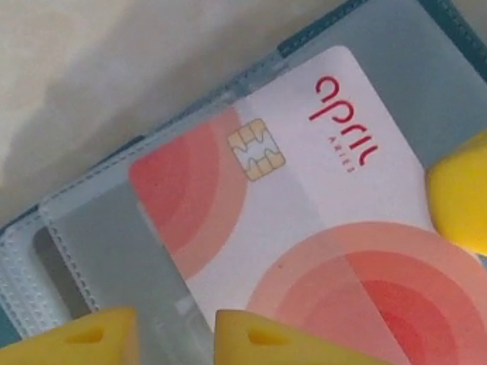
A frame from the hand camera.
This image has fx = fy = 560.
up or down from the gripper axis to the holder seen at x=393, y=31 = Up.
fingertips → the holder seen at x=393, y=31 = 10.9 cm.
